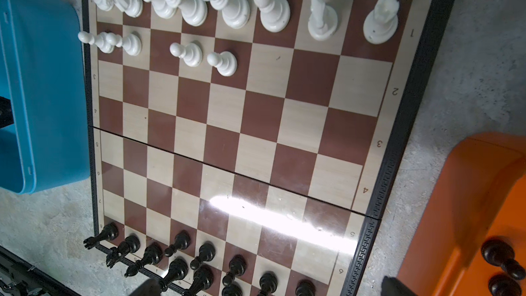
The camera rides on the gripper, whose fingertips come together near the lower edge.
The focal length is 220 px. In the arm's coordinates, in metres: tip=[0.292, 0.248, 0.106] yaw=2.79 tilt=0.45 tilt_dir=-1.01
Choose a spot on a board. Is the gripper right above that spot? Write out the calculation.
Board: at (252, 122)
Where the gripper would land: (305, 212)
Error right in the image ~ -0.042 m
Error up in the image ~ 0.062 m
Image right, in the arm's axes = (cos(yaw), sin(yaw)) = (cos(2.79), sin(2.79)) = (-0.939, 0.344)
Image up, in the arm's axes = (-sin(yaw), cos(yaw)) = (-0.344, -0.939)
Move = error right * image right + error up * image up = -0.042 * (-0.939, 0.344) + 0.062 * (-0.344, -0.939) = (0.018, -0.073) m
Target = tip + move = (0.292, 0.248) + (0.018, -0.073) = (0.310, 0.175) m
Length of the move = sqrt(0.018**2 + (-0.073)**2) = 0.075 m
Lined up (within 0.02 m)? 0.075 >= 0.02, so no
